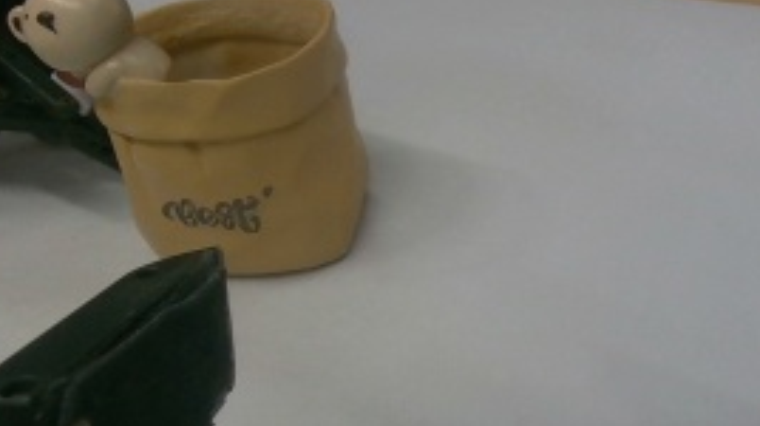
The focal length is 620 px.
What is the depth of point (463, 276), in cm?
21.1
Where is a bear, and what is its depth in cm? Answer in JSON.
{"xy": [72, 18], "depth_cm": 15.9}
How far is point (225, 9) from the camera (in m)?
0.21
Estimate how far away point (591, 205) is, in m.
0.23
